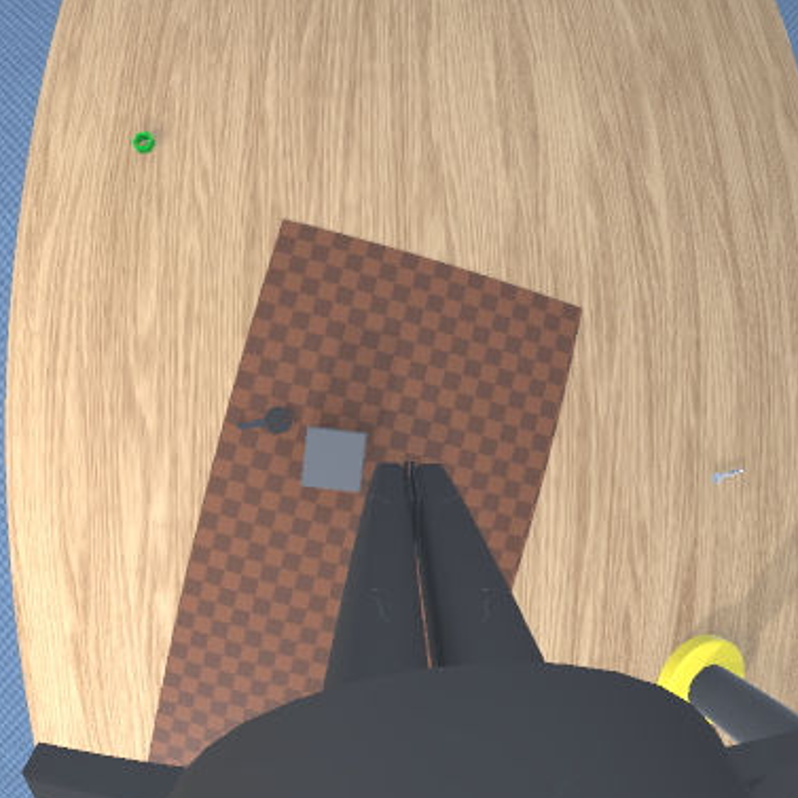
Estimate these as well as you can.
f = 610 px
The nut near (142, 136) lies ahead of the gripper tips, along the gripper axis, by 35.2 cm.
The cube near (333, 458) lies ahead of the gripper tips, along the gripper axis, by 25.1 cm.
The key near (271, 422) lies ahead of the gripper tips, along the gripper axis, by 29.0 cm.
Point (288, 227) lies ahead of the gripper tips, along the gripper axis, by 34.1 cm.
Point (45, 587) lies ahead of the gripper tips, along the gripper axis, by 23.7 cm.
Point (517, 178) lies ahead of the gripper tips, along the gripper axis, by 37.3 cm.
